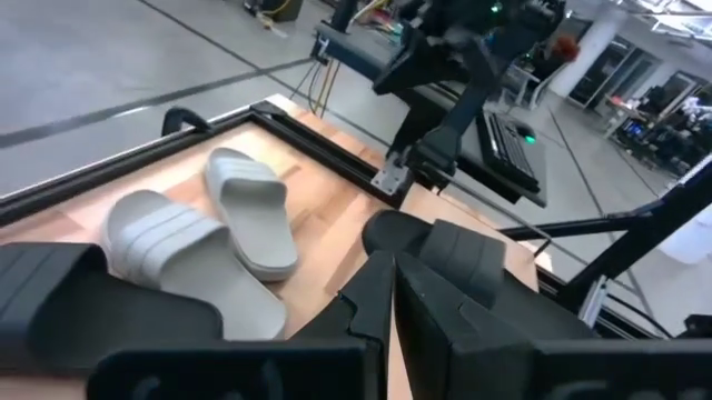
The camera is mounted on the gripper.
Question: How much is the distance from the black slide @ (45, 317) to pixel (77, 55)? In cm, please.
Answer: 265.0 centimeters

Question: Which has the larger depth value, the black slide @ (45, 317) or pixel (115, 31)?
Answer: Pixel (115, 31)

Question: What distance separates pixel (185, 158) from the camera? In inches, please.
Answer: 22.7 inches

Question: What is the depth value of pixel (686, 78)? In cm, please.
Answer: 452.1 centimeters

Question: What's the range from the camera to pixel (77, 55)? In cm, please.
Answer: 221.3 centimeters

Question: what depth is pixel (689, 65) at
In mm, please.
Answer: 4474 millimeters

